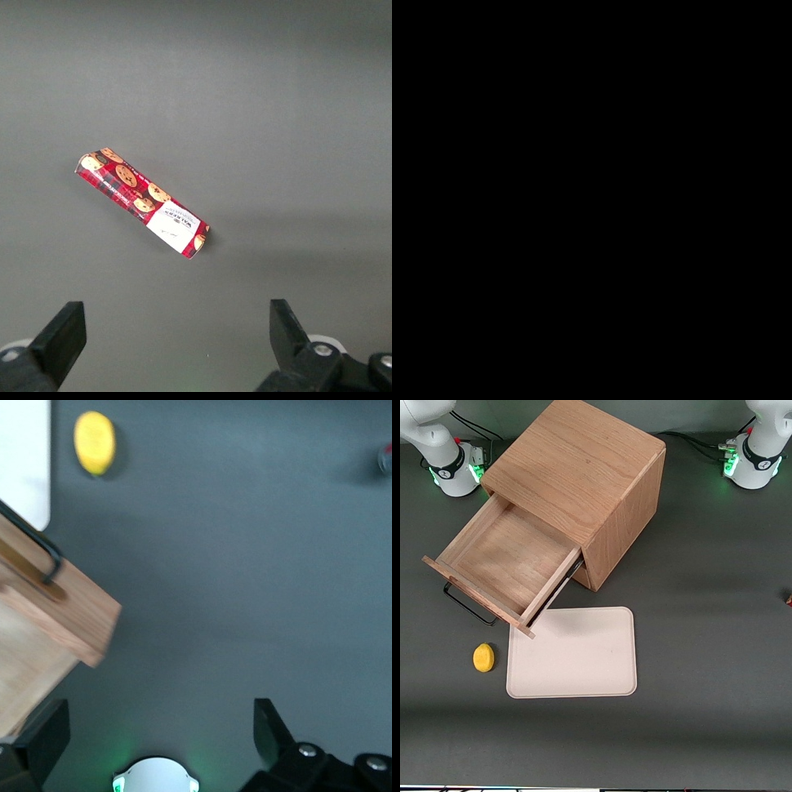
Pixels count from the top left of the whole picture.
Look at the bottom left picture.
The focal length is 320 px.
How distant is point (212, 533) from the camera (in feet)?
1.773

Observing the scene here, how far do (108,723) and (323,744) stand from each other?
0.478 m

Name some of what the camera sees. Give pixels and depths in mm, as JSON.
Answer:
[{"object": "handle", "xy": [10, 515], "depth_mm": 241}]

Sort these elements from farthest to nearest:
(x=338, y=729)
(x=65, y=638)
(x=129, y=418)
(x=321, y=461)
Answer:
(x=338, y=729), (x=321, y=461), (x=129, y=418), (x=65, y=638)

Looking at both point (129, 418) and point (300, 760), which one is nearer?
point (300, 760)

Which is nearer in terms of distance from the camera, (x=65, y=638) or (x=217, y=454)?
(x=65, y=638)

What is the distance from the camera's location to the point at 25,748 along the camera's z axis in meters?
0.102

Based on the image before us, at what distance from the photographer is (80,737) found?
643 millimetres

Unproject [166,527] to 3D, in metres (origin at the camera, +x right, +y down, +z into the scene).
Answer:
(-0.051, -0.116, 0.528)

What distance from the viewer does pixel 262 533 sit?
0.551 meters

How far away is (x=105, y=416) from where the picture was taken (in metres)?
0.464

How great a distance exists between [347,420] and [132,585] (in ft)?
1.445

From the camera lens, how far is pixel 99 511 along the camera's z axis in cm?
50.6

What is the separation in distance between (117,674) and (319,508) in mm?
479

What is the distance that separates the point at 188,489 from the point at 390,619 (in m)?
0.467

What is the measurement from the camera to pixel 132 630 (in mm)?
580

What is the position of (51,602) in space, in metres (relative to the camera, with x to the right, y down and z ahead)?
(-0.117, 0.006, 0.247)

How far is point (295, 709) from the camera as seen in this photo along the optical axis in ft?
2.233
